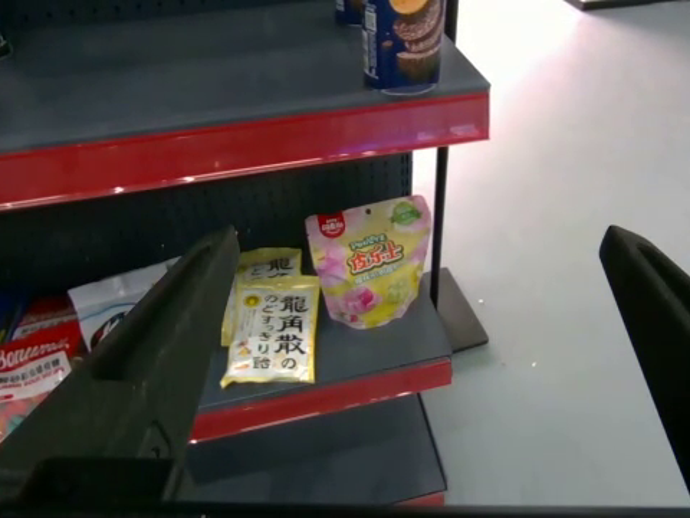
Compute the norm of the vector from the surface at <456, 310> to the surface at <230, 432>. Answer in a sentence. The actual distance between the surface at <456, 310> and the surface at <230, 432> is close to 87.4 cm.
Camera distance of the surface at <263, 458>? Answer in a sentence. Looking through the camera, the surface at <263, 458> is about 101.8 cm away.
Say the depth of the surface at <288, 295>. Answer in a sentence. From the lens, the surface at <288, 295> is about 77.1 cm away.
